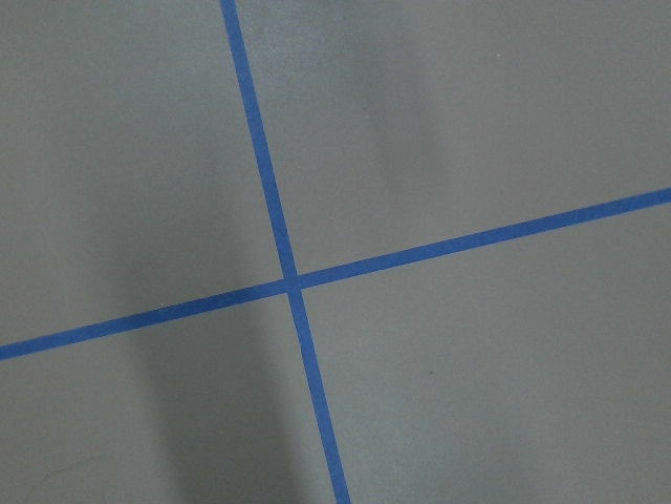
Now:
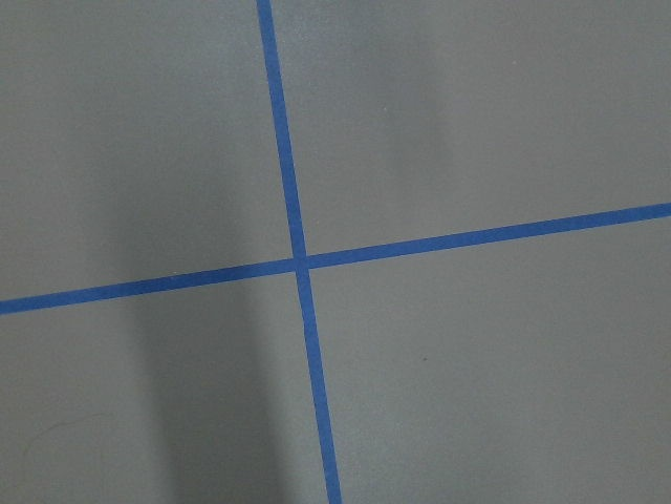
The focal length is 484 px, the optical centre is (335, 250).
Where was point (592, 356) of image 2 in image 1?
[607, 355]
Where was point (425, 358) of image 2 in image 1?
[430, 371]
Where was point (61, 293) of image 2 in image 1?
[50, 335]
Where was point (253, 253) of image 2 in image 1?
[242, 277]
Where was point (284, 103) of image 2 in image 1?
[261, 119]
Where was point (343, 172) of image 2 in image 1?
[328, 185]
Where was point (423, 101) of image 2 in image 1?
[405, 104]
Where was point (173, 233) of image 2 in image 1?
[159, 264]
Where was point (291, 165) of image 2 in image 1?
[274, 183]
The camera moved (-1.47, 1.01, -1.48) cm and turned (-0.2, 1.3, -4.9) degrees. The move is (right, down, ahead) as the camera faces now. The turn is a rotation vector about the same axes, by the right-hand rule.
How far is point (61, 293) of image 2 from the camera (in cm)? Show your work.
In image 1: (50, 335)
Lens distortion: small
Without the rotation = (50, 335) rotated by (0.2, -1.3, 4.9) degrees = (29, 309)
Disparity in x = 29 - 61 = -32 px
Pixels from centre = 29 - 335 = -306 px
Depth = (focal length × move right - pixels from centre × move ahead) / disparity = (484 × (-1.47) - (-306) × (-1.48)) / (-32) = (-711.48 - 452.88) / (-32) = -1164.36 / (-32) = 36.4 cm
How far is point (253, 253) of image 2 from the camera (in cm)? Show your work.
In image 1: (242, 277)
Lens distortion: small
Without the rotation = (242, 277) rotated by (0.2, -1.3, 4.9) degrees = (229, 267)
Disparity in x = 229 - 253 = -24 px
Pixels from centre = 229 - 335 = -106 px
Depth = (focal length × move right - pixels from centre × move ahead) / disparity = (484 × (-1.47) - (-106) × (-1.48)) / (-24) = (-711.48 - 156.88) / (-24) = -868.36 / (-24) = 36.2 cm
